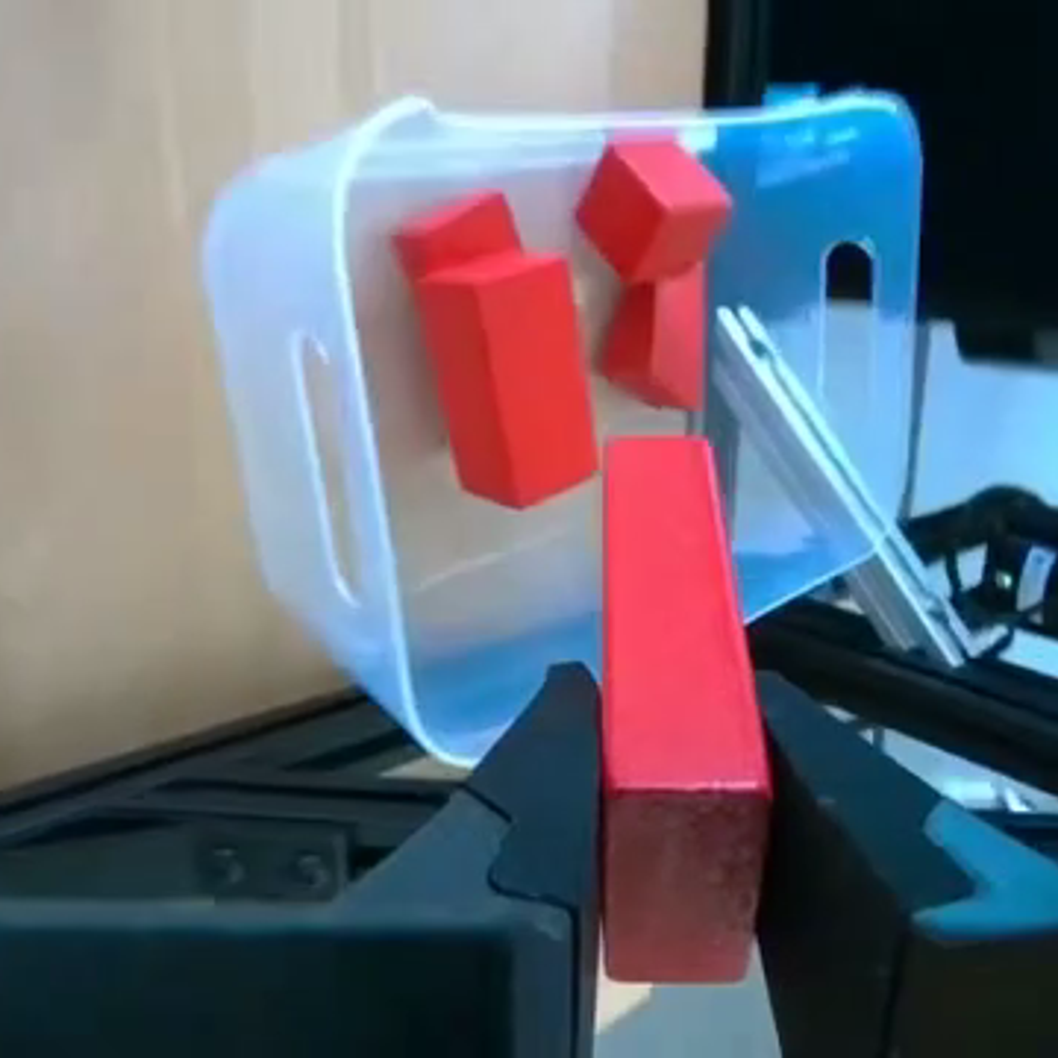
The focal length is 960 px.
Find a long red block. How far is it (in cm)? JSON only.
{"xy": [671, 662], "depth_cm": 9.2}
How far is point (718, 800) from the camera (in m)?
0.079
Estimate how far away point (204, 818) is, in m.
0.217
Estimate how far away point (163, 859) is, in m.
0.215
